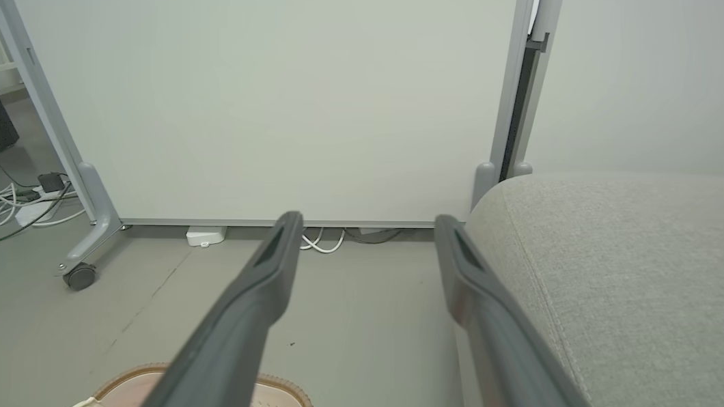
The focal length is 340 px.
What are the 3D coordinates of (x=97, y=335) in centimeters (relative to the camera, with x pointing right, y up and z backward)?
(-53.4, -26.7, -66.3)

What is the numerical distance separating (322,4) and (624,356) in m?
0.643

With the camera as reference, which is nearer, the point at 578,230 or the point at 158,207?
the point at 578,230

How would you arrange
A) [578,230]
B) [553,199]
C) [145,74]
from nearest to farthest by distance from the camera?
[578,230] < [553,199] < [145,74]

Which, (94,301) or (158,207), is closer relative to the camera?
(94,301)

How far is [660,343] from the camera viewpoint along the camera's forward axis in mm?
213

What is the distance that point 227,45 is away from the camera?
2.097 feet

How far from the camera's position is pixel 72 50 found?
0.663m

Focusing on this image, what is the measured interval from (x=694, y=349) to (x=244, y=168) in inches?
30.69

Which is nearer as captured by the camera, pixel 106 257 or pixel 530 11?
pixel 530 11

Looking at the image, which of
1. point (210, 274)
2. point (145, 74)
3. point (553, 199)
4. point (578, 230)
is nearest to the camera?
point (578, 230)

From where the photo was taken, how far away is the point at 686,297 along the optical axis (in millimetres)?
237

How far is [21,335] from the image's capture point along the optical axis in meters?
0.665

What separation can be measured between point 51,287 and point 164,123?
0.491m

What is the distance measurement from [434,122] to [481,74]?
0.126 metres

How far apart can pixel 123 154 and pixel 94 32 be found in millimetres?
264

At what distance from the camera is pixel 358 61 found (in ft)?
2.086

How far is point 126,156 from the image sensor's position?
0.787 meters

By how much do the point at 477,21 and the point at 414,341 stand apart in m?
0.599

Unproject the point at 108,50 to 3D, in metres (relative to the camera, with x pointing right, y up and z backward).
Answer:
(-0.507, 0.305, -0.660)

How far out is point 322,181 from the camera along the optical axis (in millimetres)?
783

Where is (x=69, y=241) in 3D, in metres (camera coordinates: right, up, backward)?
(-0.831, -0.108, -0.936)

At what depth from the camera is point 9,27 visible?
64.2cm
